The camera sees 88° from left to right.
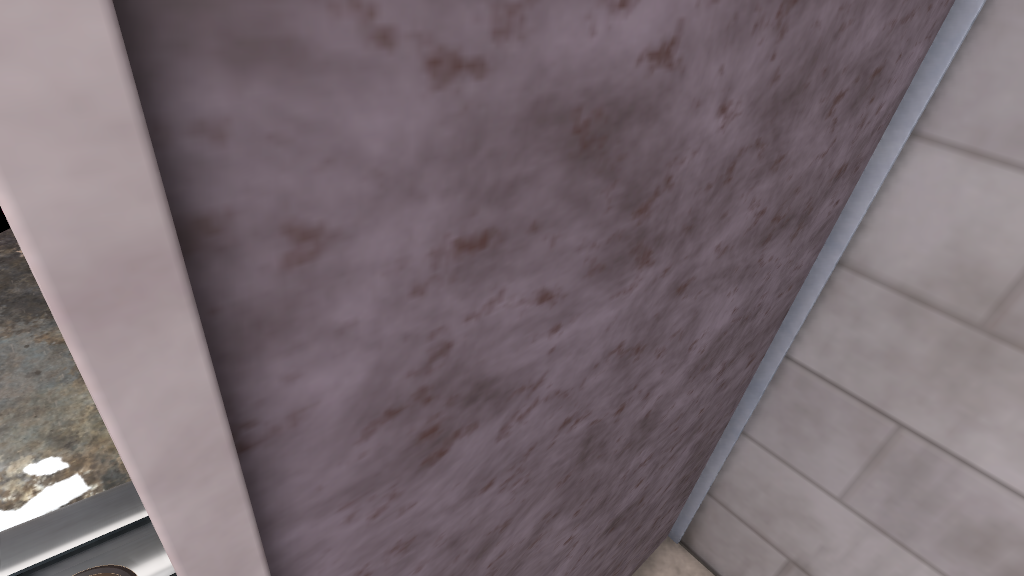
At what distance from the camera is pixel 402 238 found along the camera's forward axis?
21.9 cm

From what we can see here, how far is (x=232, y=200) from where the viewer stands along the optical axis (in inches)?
6.43

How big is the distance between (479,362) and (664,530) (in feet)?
3.530

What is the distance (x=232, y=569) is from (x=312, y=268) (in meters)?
0.130

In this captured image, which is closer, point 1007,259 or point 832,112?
point 832,112

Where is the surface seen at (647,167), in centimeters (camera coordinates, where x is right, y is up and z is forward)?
(8.3, 7.4, 32.6)

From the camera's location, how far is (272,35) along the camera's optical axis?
0.148 m

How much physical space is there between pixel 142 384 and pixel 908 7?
67.6 cm

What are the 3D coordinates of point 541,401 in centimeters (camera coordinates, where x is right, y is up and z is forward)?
(2.2, -8.3, 39.3)

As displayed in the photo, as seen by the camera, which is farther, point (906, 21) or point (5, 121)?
point (906, 21)

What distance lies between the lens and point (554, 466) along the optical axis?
1.585ft

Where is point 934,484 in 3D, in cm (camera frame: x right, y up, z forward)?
(64.7, -30.1, 81.9)

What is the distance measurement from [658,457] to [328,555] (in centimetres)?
56.7

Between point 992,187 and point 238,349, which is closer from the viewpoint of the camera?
point 238,349

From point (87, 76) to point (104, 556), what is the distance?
0.450m

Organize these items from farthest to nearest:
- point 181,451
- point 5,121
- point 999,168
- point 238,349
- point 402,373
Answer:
point 999,168 → point 402,373 → point 238,349 → point 181,451 → point 5,121

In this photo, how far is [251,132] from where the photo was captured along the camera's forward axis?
0.157 m

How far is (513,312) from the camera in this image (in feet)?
1.000

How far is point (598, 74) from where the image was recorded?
25.1cm

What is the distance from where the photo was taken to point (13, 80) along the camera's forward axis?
0.334 ft

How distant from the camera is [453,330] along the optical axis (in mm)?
274

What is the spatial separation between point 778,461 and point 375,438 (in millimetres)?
963

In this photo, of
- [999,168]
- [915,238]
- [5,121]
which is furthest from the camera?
[915,238]
